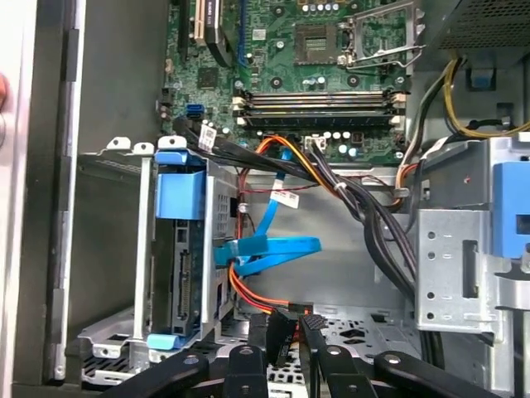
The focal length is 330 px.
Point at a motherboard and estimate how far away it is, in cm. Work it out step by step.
Pixel: (310, 70)
Edge pixels: (166, 62), (406, 85)
Size in pixels = sqrt((406 - 166)**2 + (85 - 62)**2) = 241 px
True size ~ 24.3 cm
Distance from the camera = focal length * true size / size in pixels = 330 * 24.3 / 241 = 33.3 cm
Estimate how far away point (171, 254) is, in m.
0.193
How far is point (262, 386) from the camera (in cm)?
8.8
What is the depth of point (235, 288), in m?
0.244
